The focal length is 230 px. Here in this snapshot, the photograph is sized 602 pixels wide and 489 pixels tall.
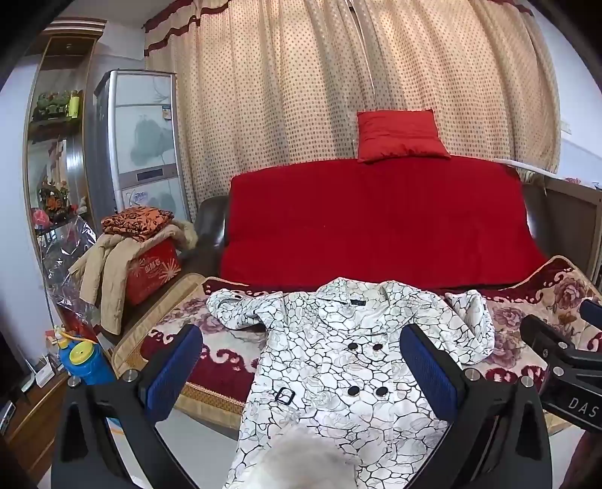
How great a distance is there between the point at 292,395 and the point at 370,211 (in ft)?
2.345

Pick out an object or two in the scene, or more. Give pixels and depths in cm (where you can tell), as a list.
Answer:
- red backrest cover [376, 226]: 84.3 cm
- beige jacket [109, 275]: 59.4 cm
- flowered blanket [509, 318]
- white coat [339, 361]: 45.7 cm
- red cushion [401, 135]: 86.1 cm
- red box [154, 271]: 79.7 cm

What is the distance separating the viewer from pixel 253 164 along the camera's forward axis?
4.034 ft

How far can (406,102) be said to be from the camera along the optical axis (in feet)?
3.057

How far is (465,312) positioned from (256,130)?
1.281 meters

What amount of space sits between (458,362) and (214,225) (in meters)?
1.249

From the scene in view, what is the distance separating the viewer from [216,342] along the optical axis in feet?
1.884

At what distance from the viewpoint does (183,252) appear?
1091 mm

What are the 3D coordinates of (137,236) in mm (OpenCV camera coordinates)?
(-604, -84, 700)

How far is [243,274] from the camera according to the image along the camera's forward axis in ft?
3.141

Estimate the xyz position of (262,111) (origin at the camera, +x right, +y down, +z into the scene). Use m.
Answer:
(-0.214, -0.819, 1.089)

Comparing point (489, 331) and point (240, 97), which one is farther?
point (240, 97)

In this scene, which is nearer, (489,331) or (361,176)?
(489,331)

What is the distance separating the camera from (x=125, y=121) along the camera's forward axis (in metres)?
0.839

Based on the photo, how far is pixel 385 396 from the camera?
353 mm

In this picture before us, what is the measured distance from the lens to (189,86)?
106.7 centimetres

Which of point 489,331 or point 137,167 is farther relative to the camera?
point 137,167

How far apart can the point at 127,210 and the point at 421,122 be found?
1.448 meters
